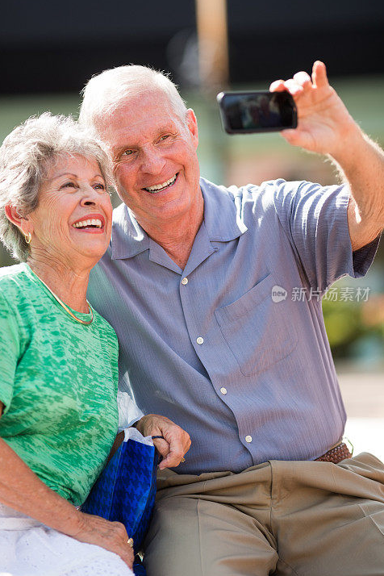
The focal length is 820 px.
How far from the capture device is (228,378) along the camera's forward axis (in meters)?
2.75

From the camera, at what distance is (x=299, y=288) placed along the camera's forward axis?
293 centimetres

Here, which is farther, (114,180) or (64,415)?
(114,180)

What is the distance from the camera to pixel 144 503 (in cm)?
247

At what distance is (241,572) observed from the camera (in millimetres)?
2465

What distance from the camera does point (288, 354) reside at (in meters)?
2.85

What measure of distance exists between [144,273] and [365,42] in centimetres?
1011

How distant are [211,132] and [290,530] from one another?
441 inches

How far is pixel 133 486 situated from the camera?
98.0 inches

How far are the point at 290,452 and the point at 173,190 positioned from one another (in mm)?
1005

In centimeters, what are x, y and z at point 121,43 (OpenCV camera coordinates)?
(-102, -352, 1180)

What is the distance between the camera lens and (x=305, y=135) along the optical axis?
94.8 inches

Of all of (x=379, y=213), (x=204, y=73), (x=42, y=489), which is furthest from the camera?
(x=204, y=73)

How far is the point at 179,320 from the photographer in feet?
9.33

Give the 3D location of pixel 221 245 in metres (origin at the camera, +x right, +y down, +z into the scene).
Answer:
(0.11, -0.15, 2.96)

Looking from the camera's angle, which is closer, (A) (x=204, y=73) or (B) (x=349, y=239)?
(B) (x=349, y=239)

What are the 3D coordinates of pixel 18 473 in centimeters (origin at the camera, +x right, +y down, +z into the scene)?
(-46, 49, 217)

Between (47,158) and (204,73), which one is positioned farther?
(204,73)

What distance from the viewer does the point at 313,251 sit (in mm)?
2877

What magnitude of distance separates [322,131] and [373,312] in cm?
938

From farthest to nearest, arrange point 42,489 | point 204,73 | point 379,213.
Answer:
point 204,73 → point 379,213 → point 42,489

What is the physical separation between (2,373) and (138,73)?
1.34 metres

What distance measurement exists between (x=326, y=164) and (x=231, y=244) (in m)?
10.6
